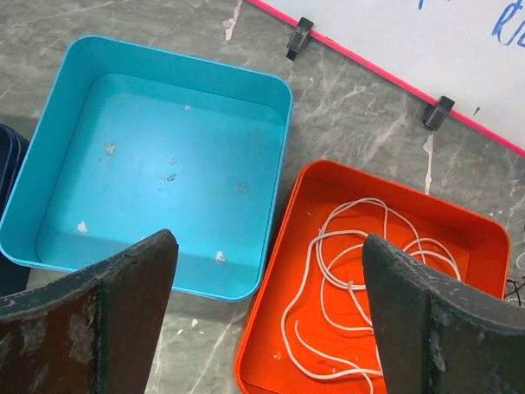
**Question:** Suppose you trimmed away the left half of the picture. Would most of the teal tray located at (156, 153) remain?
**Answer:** no

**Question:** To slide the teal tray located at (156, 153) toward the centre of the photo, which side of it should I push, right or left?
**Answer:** left

